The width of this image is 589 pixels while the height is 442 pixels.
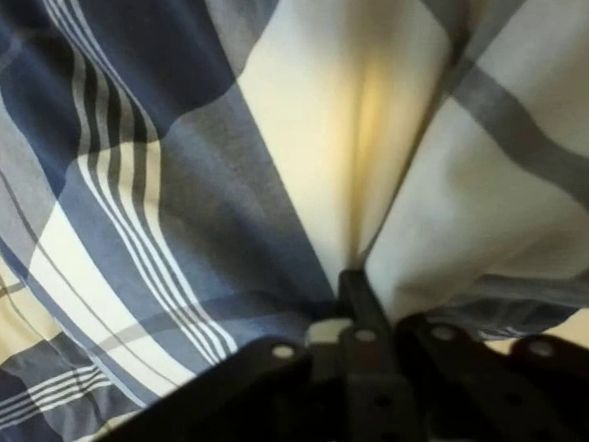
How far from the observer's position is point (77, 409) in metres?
0.776

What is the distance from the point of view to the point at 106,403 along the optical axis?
770 millimetres

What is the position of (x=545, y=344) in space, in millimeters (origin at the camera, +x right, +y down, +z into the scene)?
(51, 25, 123)

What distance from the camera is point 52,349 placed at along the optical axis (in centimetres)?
73.4

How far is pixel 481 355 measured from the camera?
12.0 centimetres

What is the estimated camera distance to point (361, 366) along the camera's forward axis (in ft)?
0.376

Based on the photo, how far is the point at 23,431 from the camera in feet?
2.637

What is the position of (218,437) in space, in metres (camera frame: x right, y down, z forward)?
(-0.013, 0.036, 0.099)

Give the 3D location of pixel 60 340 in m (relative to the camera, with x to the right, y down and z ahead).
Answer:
(-0.291, 0.148, 0.723)

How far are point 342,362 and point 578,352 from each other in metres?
0.047

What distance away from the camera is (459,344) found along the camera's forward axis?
0.125 metres

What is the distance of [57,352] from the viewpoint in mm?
736

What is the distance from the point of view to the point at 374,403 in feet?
0.318
